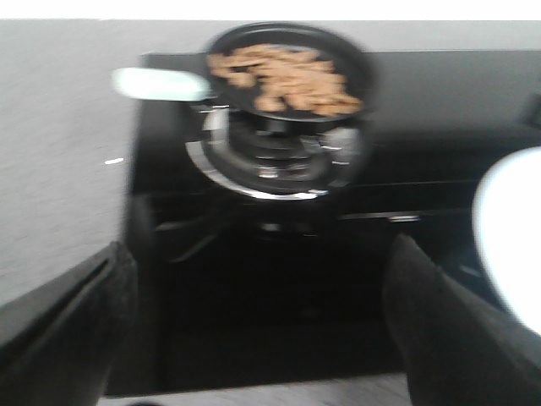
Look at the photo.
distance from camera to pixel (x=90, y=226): 14.1 inches.
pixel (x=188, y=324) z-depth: 11.8 inches.
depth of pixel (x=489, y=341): 2.8 inches.
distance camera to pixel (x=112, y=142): 16.9 inches.
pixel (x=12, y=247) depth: 13.4 inches.
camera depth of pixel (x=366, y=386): 11.1 inches.
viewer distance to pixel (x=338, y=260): 13.5 inches.
